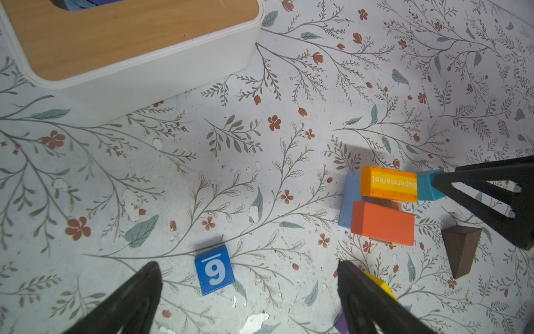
the light blue block at x=212, y=262 vs the dark brown block at x=460, y=237 closer to fingers	light blue block
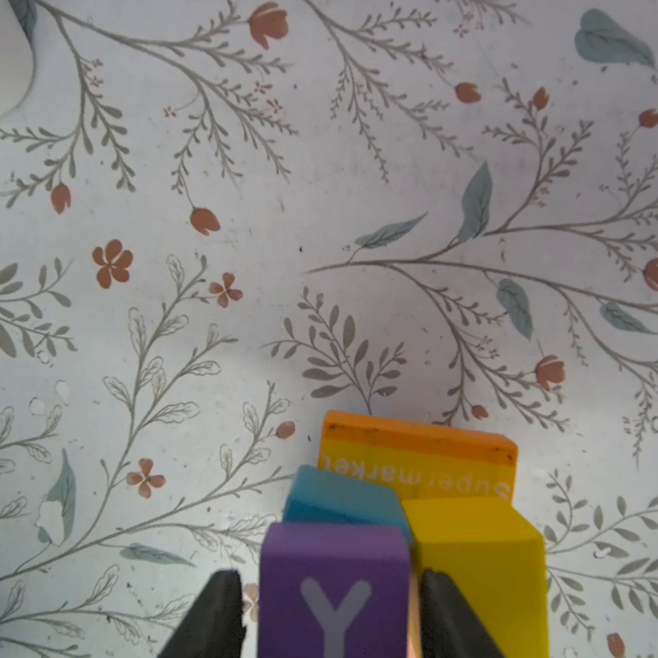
the yellow block at x=424, y=459 vs the teal block at x=329, y=498 closer to fingers	teal block
